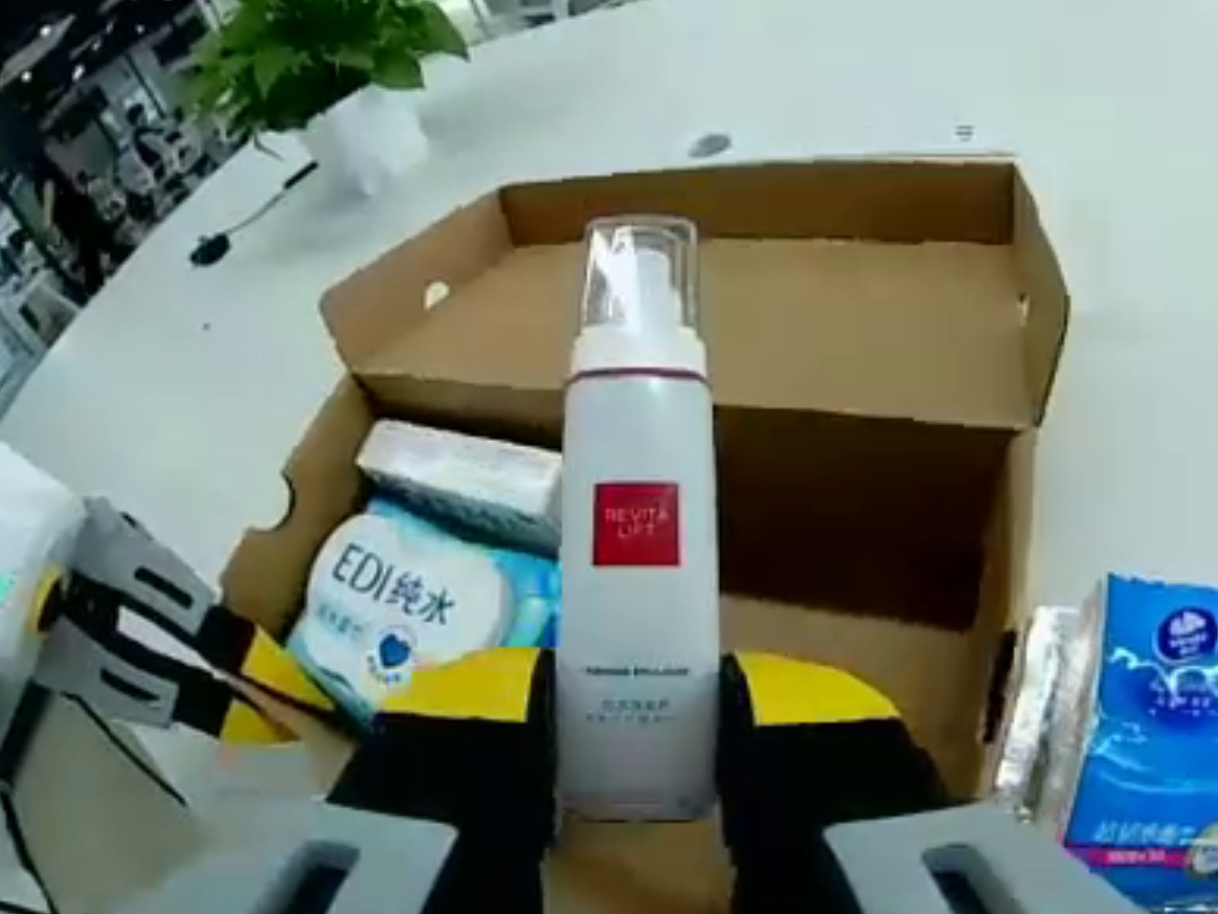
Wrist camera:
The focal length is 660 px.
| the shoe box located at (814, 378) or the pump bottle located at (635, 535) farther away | The shoe box. |
